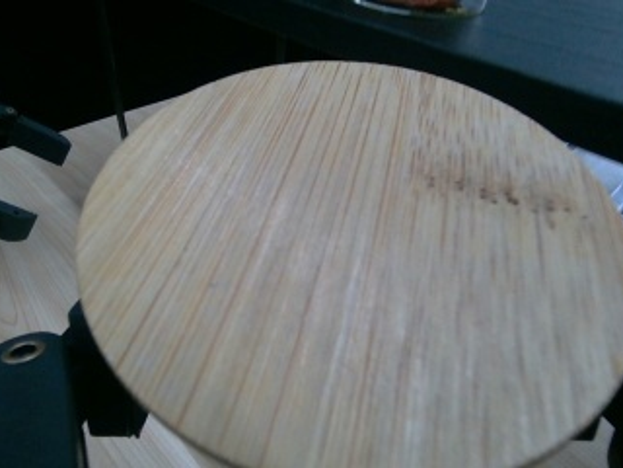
- direct distance the spot at pixel <279, 207>–the spot at pixel <476, 412> (mm): 44
- farther item, the spot at pixel <476, 412> vs the spot at pixel <361, 190>: spot at pixel <361, 190>
- the spot at pixel <505, 361> observed depth (mm): 60
- the spot at pixel <522, 385> range from camera (mm): 58
- depth reading for the spot at pixel <8, 199> (mm): 373
- the spot at pixel <322, 199> observed depth (mm): 79
- the spot at pixel <279, 207> distance from viewpoint (mm): 77
- measured distance the spot at pixel <8, 199> to the spot at pixel <361, 190> (mm): 411
